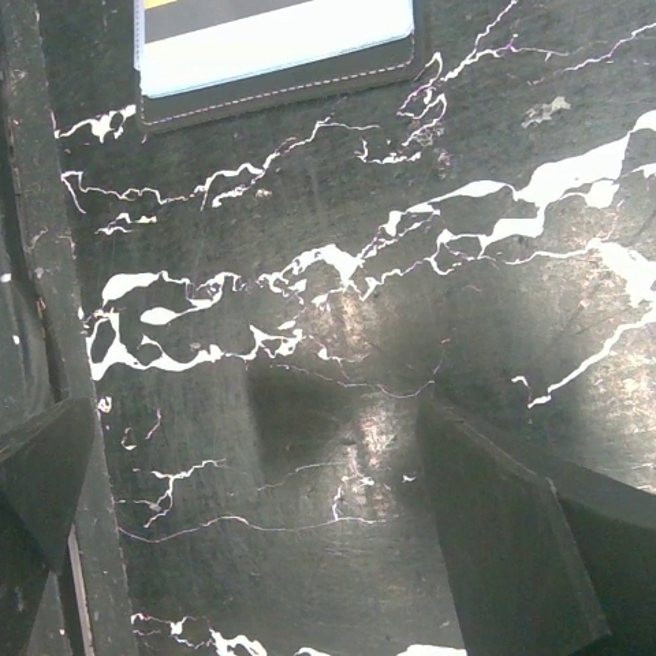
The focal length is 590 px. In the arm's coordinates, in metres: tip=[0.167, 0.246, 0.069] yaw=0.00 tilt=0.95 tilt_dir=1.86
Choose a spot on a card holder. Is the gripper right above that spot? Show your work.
Card holder: pixel (209, 74)
Where the gripper would land: (315, 392)
Error right in the picture ≈ -0.032 m
Error up in the picture ≈ 0.109 m
Picture right, in the arm's axes = (cos(yaw), sin(yaw)) = (cos(0.00), sin(0.00)) = (1.000, 0.000)
Picture up, in the arm's axes = (-sin(yaw), cos(yaw)) = (0.000, 1.000)
Move = error right × picture right + error up × picture up = -0.032 × (1.000, 0.000) + 0.109 × (0.000, 1.000) = (-0.032, 0.109) m
Target = tip + move = (0.167, 0.246) + (-0.032, 0.109) = (0.135, 0.355) m
Distance to move = √((-0.032)² + 0.109²) = 0.114 m
Lined up (within 0.02 m)? 0.114 ≥ 0.02, so no
